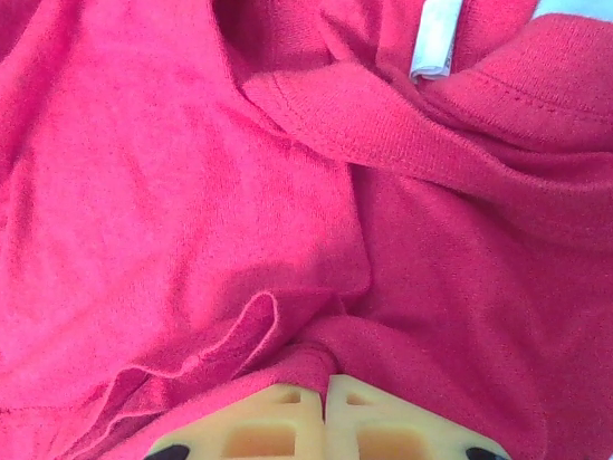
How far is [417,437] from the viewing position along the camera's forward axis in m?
0.069

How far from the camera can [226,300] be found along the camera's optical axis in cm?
13.7

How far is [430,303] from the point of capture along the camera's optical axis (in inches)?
4.42

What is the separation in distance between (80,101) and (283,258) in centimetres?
11.4

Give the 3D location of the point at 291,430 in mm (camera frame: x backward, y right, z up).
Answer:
(-70, -2, -32)

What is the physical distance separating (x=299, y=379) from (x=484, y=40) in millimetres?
103

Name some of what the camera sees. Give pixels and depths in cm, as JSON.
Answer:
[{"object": "red t-shirt", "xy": [300, 264], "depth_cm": 12.7}]

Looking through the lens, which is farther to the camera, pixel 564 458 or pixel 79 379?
pixel 79 379

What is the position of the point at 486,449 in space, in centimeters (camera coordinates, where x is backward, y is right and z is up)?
(-6.2, 2.6, -3.2)

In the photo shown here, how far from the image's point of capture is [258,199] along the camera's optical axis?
138mm

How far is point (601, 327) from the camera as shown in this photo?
99 millimetres

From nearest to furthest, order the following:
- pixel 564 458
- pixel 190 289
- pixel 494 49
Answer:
pixel 564 458 < pixel 494 49 < pixel 190 289

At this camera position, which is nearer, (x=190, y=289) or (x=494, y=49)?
(x=494, y=49)

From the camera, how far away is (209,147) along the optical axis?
150 mm

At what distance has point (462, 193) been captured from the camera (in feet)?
0.374

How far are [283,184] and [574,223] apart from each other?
0.260 ft

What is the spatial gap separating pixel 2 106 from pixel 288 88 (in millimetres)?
130

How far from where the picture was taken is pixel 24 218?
18.2cm
